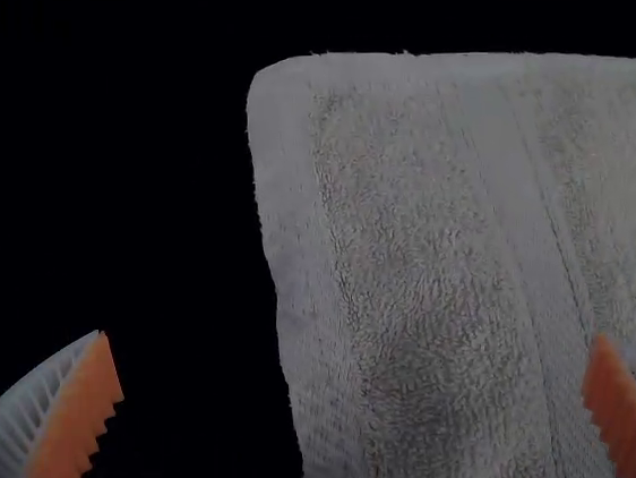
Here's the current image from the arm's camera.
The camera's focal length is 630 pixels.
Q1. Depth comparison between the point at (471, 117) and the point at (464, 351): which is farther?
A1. the point at (471, 117)

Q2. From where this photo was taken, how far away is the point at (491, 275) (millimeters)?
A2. 162 millimetres

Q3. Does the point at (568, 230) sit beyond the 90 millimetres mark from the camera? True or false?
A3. true

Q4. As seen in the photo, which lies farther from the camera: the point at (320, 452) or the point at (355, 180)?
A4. the point at (355, 180)

